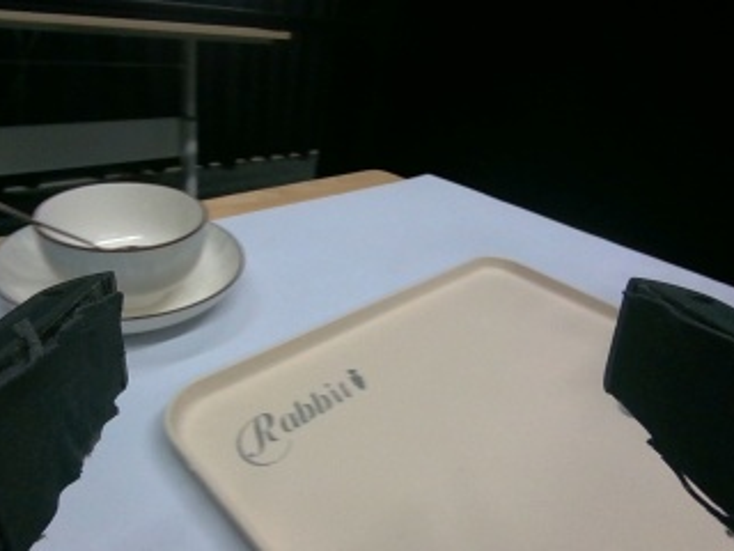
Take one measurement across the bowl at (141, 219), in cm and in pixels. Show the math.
True size ~ 11.4 cm
Opposite edges: (37, 208), (196, 261)
Apparent size = sqrt((196 - 37)**2 + (261 - 208)**2) = 168 px
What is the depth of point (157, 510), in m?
0.231
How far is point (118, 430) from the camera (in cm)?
26.9
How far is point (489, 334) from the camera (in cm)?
39.6
